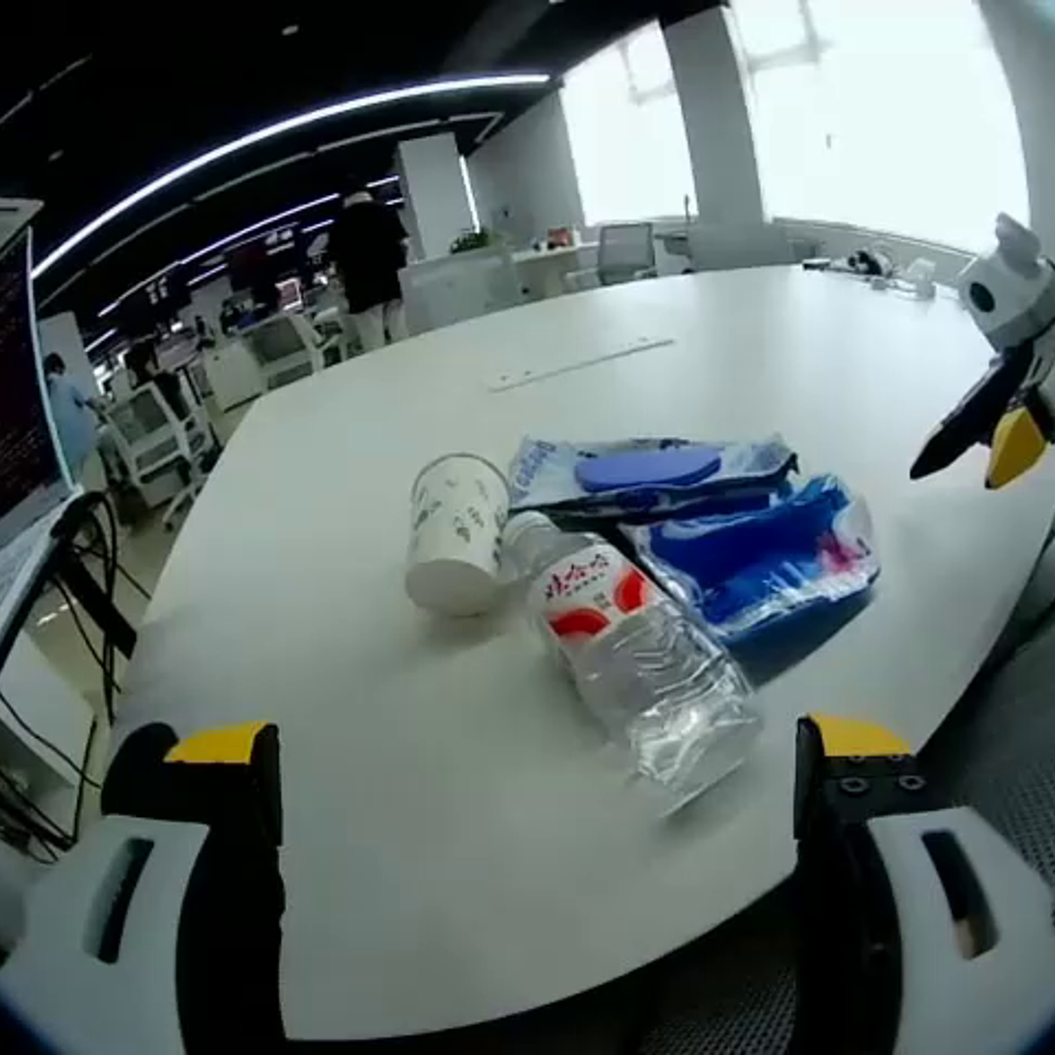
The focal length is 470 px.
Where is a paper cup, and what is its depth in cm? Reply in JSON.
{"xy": [456, 530], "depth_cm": 24.9}
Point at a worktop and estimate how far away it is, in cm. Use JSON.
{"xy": [482, 858], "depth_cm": 15.6}
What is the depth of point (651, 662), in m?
0.167
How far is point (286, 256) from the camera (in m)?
2.609
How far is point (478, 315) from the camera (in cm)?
165.7
